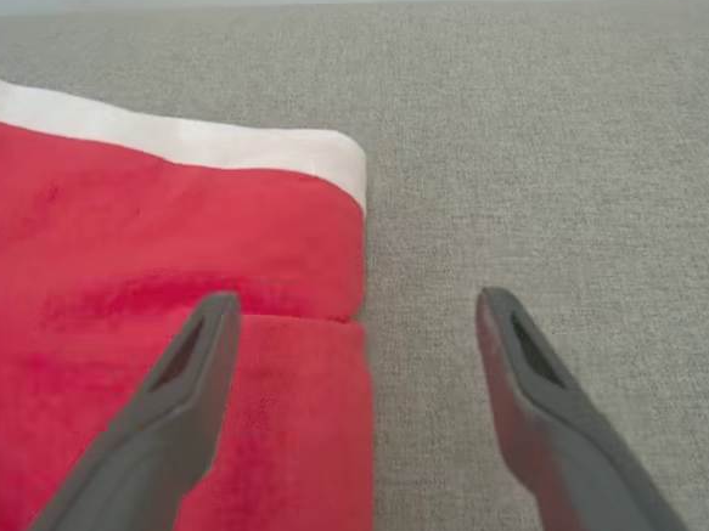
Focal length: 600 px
The z-distance from the camera to the point at 417,444 is 167 millimetres.
Between the point at 417,444 and the point at 148,23, the distance is 276 millimetres.
The point at 371,204 and the point at 43,284 sit about 116 millimetres from each other.
Measured point to point, the point at 521,142 and the point at 632,111 are 54 millimetres apart.
The point at 521,142 sits 239 millimetres from the camera.
